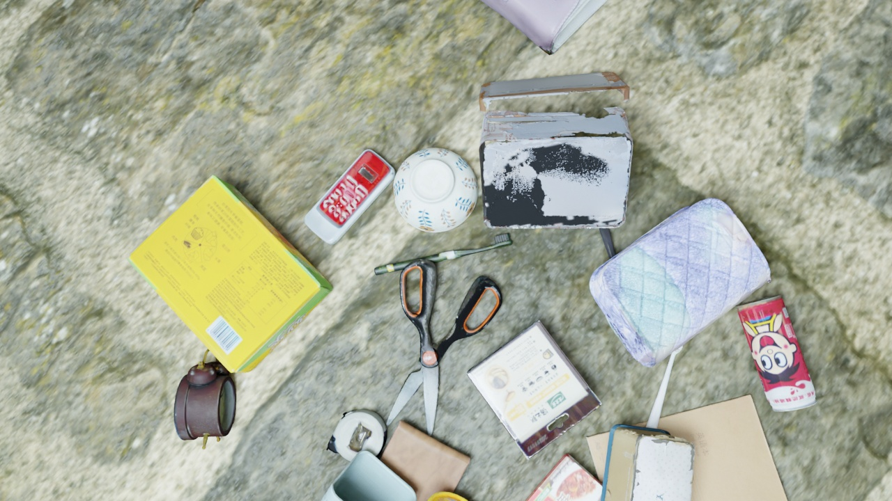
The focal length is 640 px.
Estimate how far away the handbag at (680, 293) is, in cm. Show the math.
Opposite edges: (610, 326), (746, 229)
Real size ≈ 20.3 cm
Size in the image = √((746 − 610)² + (326 − 229)²) = 167 px
Depth = focal length × real size ÷ size in the image = 640 × 20.3 ÷ 167 = 77.8 cm
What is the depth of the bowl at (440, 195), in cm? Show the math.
Opposite edges: (435, 147), (435, 232)
Real size ≈ 11.1 cm
Size in the image = 232 − 147 = 85 px
Depth = focal length × real size ÷ size in the image = 640 × 11.1 ÷ 85 = 83.6 cm
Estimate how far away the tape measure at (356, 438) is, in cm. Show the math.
Opposite edges: (331, 436), (386, 436)
Real size ≈ 6.9 cm
Size in the image = 386 − 331 = 55 px
Depth = focal length × real size ÷ size in the image = 640 × 6.9 ÷ 55 = 80.3 cm
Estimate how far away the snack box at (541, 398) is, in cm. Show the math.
Opposite edges: (503, 345), (566, 432)
Real size ≈ 13.2 cm
Size in the image = √((566 − 503)² + (432 − 345)²) = 107 px
Depth = focal length × real size ÷ size in the image = 640 × 13.2 ÷ 107 = 79.0 cm
